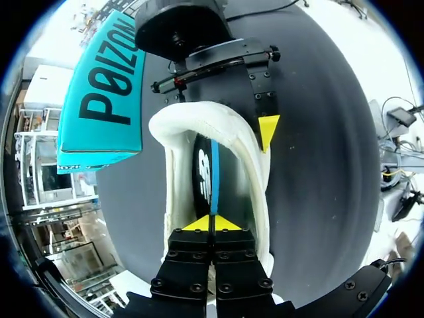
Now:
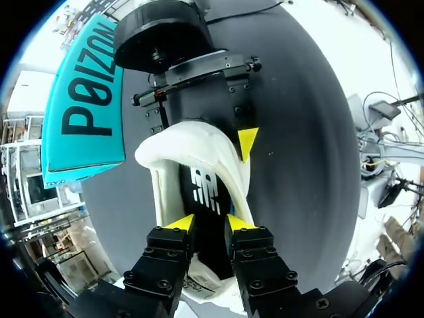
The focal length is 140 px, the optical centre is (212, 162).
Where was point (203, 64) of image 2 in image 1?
[223, 51]
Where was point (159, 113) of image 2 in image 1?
[179, 99]
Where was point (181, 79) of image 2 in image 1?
[202, 65]
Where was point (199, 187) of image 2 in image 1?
moved
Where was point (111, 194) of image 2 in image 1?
[125, 184]
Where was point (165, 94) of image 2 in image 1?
[185, 82]
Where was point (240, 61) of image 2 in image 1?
[259, 49]
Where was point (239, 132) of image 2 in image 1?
[260, 119]
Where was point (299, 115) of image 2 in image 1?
[319, 110]
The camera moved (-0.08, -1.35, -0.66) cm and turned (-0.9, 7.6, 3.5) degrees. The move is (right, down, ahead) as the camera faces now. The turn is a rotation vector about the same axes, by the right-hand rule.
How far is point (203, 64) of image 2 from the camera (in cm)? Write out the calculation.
Same point in image 1: (223, 51)
Lens distortion: too large to triangulate
Depth by eye ≈ 10.2 cm
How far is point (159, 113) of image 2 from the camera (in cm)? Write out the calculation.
Same point in image 1: (179, 99)
Lens distortion: too large to triangulate
Depth by eye ≈ 14.2 cm
